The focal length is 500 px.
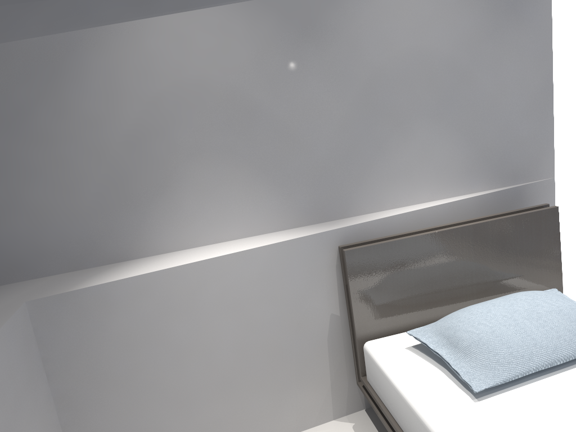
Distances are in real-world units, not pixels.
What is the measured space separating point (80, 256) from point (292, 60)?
121 cm

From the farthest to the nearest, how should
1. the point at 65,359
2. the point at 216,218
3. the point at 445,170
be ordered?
the point at 445,170
the point at 216,218
the point at 65,359

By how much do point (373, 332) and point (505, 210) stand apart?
0.91 m

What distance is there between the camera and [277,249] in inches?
81.5

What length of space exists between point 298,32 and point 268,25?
13cm

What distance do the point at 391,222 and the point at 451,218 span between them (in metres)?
0.32

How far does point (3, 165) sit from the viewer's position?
1.94m

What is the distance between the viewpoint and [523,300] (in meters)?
1.93

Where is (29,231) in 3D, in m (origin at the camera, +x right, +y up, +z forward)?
(-1.04, -0.06, 2.01)

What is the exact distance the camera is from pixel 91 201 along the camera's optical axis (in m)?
2.04

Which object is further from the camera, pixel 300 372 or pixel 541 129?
pixel 541 129

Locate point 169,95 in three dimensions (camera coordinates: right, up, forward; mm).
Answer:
(-482, 489, 2022)

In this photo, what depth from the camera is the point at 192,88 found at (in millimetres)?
2036

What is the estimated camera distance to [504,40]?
2.28 metres

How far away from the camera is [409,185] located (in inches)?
91.5

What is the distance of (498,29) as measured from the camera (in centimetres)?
227

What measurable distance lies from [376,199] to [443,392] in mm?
912

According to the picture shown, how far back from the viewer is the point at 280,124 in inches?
84.3

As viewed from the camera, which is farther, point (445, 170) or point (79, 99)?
point (445, 170)

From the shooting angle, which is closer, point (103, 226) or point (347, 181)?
point (103, 226)

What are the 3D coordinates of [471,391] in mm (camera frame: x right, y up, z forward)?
(624, -595, 1695)

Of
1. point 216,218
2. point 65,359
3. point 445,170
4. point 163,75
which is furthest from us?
point 445,170

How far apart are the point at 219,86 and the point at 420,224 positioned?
3.54 ft
